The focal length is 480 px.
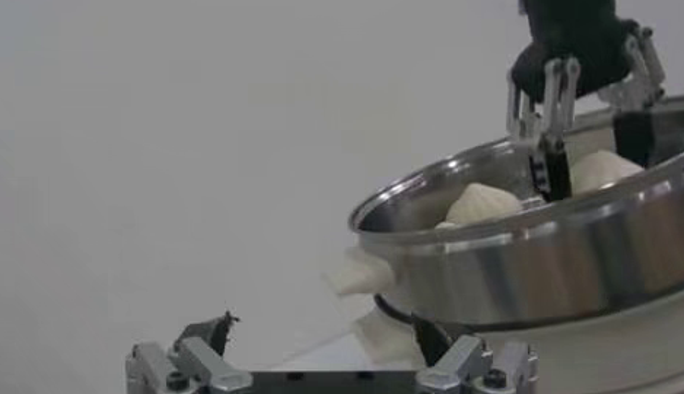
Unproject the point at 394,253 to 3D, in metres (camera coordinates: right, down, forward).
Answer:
(0.038, 0.042, 0.360)

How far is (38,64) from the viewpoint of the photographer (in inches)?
22.65

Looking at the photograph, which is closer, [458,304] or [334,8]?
[458,304]

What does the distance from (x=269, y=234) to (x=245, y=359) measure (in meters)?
0.19

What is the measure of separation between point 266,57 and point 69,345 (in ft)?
1.58

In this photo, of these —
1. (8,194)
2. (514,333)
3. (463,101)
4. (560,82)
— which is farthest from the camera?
(463,101)

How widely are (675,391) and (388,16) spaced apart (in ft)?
1.75

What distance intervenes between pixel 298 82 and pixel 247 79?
0.226ft

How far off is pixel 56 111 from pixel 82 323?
29.0 centimetres

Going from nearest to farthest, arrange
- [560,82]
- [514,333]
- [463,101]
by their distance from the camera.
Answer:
[560,82] < [514,333] < [463,101]

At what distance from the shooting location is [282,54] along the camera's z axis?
0.65 m

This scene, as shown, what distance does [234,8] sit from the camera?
623 millimetres

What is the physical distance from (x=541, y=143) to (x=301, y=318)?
497 mm

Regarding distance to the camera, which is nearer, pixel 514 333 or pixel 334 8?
pixel 514 333

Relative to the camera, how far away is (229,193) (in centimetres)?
65.5

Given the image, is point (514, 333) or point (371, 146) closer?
point (514, 333)

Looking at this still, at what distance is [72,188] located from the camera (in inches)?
23.80

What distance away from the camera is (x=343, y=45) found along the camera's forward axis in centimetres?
66.2

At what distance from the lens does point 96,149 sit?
60.6cm

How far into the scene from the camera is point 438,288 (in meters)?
0.34

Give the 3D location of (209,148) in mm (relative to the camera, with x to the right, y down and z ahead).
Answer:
(-181, -66, 640)

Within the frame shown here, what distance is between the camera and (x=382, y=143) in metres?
0.69

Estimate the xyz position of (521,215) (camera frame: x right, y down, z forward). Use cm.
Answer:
(10.8, 1.1, 30.2)
